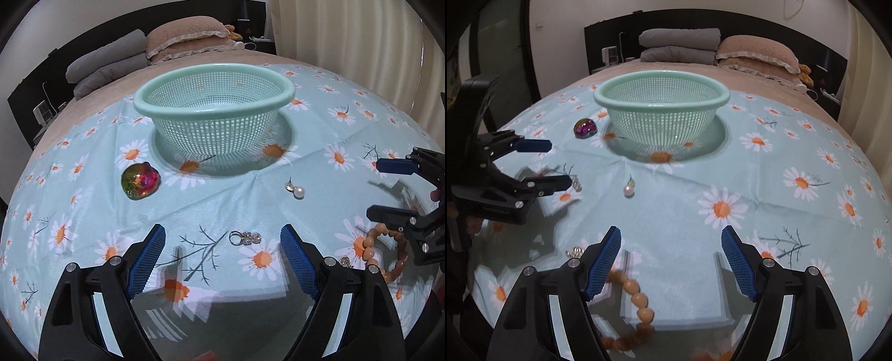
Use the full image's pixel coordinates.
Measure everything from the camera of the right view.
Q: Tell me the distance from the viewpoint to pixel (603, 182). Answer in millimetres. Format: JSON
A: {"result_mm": 192}
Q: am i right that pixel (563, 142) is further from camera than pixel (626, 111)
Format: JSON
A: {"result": true}
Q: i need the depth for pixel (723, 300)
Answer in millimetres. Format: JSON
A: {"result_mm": 107}
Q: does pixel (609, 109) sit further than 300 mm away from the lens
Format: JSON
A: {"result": false}
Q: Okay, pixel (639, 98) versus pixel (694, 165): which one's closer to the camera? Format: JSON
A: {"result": "pixel (694, 165)"}
